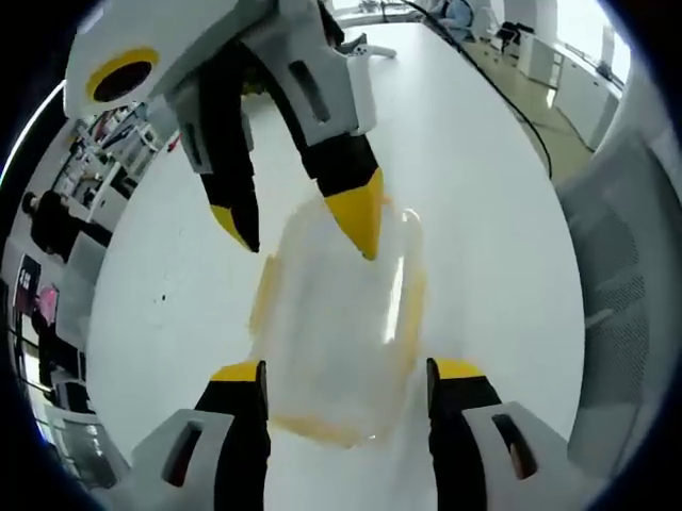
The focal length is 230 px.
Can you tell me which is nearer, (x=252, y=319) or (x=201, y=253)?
(x=252, y=319)

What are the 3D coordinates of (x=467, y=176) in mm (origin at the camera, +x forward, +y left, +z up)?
(246, -154, 103)

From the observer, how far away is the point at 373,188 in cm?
9.5

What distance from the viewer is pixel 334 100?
0.222 ft

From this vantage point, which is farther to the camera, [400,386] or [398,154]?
[398,154]

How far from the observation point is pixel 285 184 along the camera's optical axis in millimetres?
307

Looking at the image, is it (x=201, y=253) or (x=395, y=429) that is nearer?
(x=395, y=429)

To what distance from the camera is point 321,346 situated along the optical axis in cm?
20.5

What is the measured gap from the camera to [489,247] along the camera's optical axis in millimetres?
205

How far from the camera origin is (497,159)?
0.812ft

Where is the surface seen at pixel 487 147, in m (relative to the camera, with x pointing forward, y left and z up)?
(0.259, -0.209, 0.162)

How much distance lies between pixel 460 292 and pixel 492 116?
33.9 centimetres

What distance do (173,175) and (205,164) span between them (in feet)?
1.814

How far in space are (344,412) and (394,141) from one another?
34.6cm

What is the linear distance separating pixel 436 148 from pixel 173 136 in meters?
1.023

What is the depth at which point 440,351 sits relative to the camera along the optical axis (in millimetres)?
179

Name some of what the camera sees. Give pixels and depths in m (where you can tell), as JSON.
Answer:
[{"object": "clear plastic food container", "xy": [339, 335]}, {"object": "white tabletop", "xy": [480, 202], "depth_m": 0.228}]

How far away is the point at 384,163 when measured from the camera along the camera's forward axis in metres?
0.282
